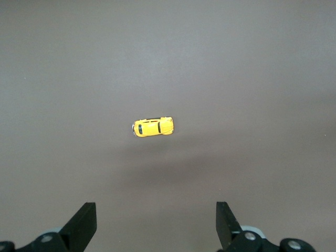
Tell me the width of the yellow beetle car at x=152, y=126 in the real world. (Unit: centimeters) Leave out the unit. 4.6
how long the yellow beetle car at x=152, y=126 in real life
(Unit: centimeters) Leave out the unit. 10.7
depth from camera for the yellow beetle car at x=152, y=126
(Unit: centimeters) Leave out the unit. 52.7
